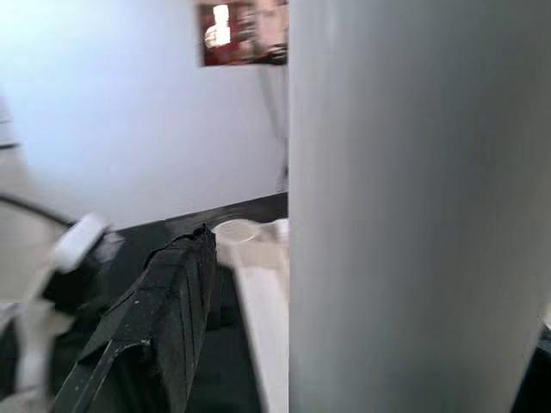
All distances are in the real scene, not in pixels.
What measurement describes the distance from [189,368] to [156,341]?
0.68 inches

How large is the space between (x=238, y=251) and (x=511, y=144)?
0.44 metres

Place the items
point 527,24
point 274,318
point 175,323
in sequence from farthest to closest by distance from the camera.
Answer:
point 274,318 → point 175,323 → point 527,24

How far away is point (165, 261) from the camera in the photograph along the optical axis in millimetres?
79

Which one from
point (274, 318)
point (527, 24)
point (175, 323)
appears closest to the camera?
point (527, 24)

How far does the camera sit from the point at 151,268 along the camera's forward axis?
0.252ft

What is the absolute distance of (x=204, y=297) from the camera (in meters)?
0.09

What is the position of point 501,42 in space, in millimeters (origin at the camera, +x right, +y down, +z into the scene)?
(23, -17, 37)

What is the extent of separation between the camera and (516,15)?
3.4cm

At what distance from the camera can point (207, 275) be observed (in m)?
0.09

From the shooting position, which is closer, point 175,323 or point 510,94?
point 510,94

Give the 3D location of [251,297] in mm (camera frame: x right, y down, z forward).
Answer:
(-31, 102, 392)

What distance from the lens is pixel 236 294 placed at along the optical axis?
39.8cm

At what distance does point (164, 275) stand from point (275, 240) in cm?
42.2

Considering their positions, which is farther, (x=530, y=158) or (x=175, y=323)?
(x=175, y=323)

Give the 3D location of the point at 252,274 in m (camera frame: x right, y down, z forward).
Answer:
(-0.033, 0.083, 0.428)

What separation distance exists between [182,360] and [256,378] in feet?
0.86

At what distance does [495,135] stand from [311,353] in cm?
4.6

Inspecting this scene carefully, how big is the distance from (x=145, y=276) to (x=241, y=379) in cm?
26.6

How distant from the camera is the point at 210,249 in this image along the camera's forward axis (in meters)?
0.10

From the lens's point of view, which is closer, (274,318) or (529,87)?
(529,87)

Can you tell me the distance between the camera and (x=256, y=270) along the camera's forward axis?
433 mm

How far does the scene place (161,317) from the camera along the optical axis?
6.5 cm
